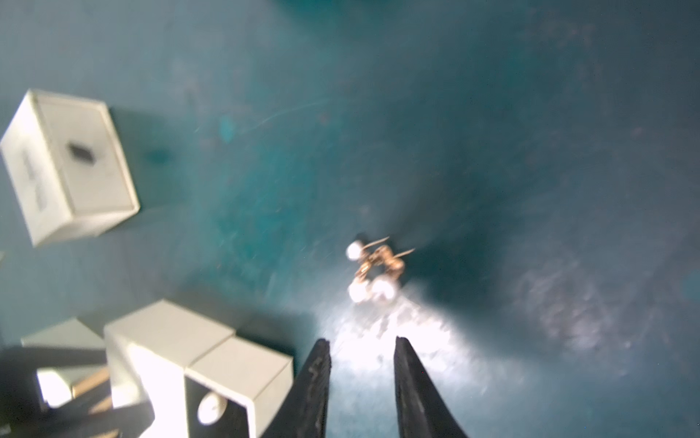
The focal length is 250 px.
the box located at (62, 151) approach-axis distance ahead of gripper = 3.8 in
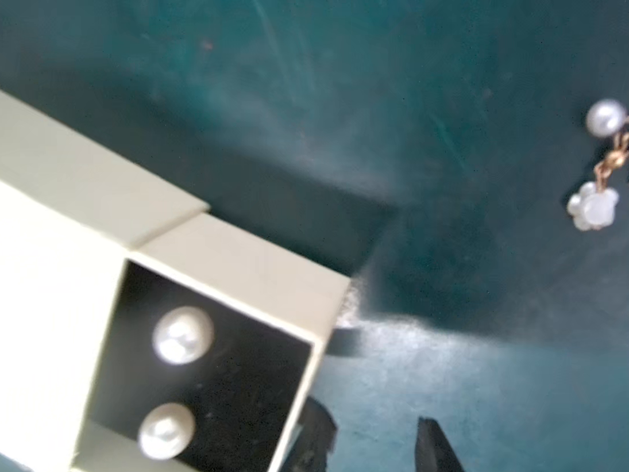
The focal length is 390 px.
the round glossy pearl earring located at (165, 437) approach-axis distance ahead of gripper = 0.4 in
